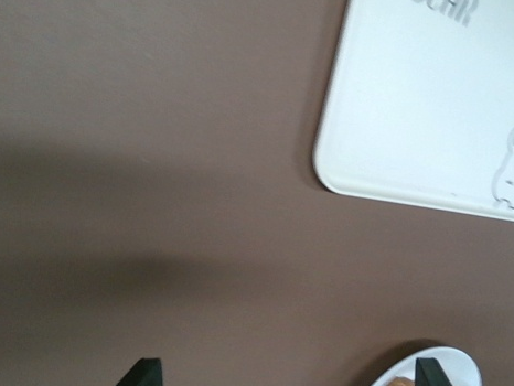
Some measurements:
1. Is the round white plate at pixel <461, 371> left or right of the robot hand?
Going by the photo, right.
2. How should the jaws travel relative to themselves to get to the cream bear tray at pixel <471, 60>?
Shift 16.2 centimeters to the right, 18.2 centimeters up and 27.1 centimeters forward.
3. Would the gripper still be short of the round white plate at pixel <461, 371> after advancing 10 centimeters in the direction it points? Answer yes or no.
yes
